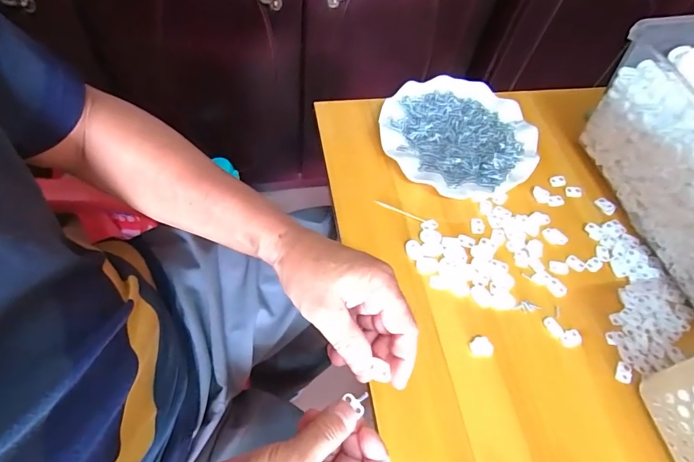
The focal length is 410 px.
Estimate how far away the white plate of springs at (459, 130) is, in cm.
49.2
